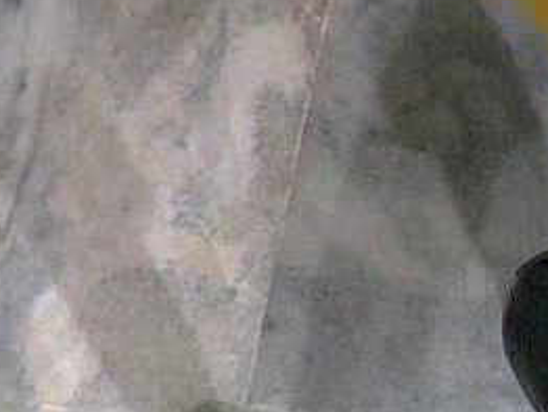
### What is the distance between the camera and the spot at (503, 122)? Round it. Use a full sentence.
The camera sees the spot at (503, 122) at a depth of 70 cm.

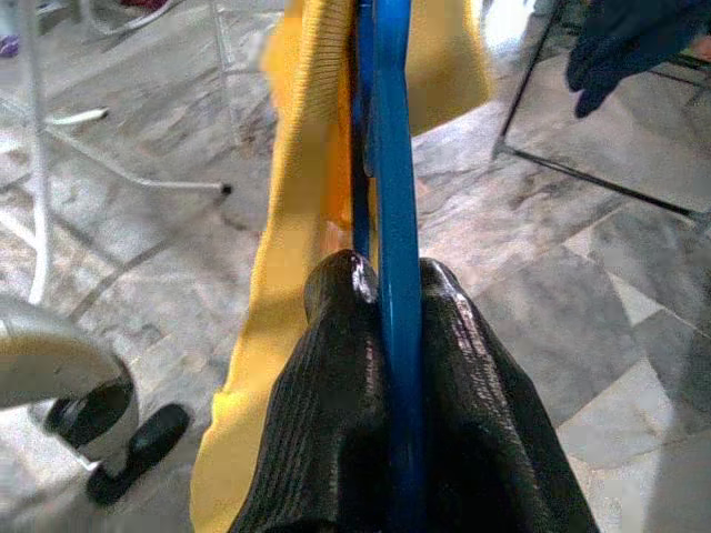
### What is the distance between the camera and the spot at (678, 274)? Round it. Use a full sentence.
The camera sees the spot at (678, 274) at a depth of 105 cm.

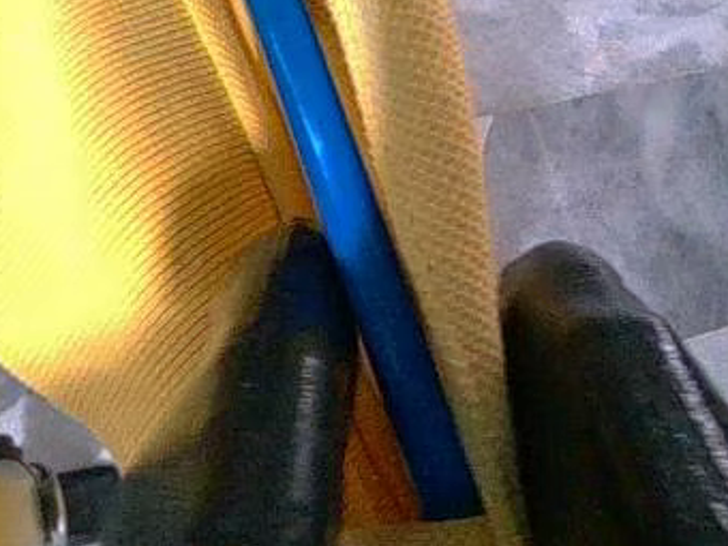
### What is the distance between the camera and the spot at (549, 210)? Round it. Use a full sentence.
The camera sees the spot at (549, 210) at a depth of 97 cm.

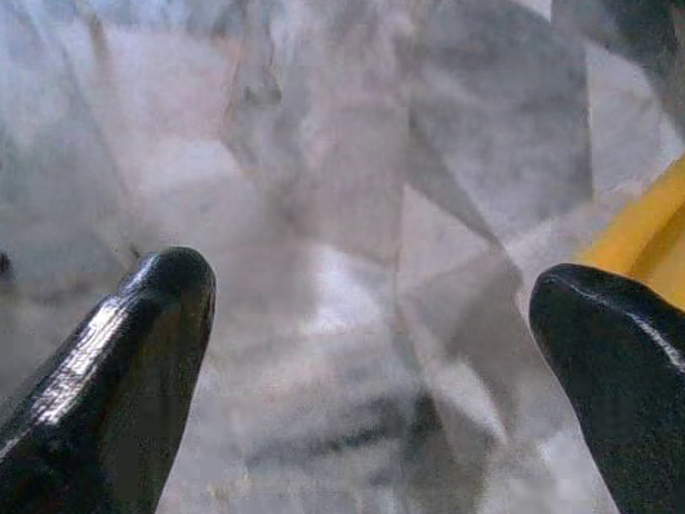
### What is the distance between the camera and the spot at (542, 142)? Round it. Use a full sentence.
The camera sees the spot at (542, 142) at a depth of 87 cm.

